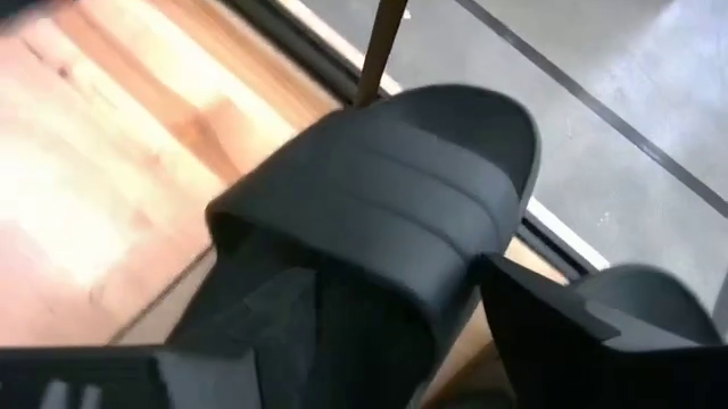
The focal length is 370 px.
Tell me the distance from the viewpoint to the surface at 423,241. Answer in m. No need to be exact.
0.11 metres
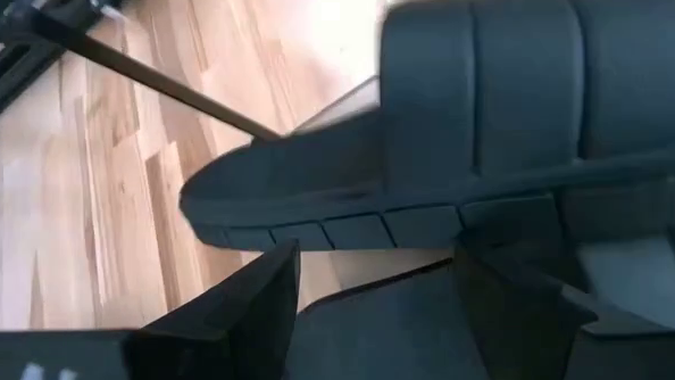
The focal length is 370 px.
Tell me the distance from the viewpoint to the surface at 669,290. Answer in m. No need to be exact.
0.09 metres
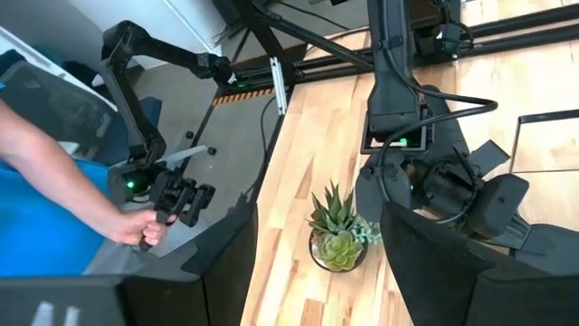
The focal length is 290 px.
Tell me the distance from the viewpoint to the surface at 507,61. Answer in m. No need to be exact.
0.58 metres
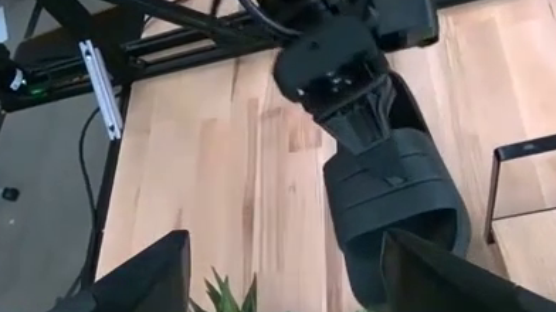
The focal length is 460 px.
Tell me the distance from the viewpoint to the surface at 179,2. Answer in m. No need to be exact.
0.82 metres
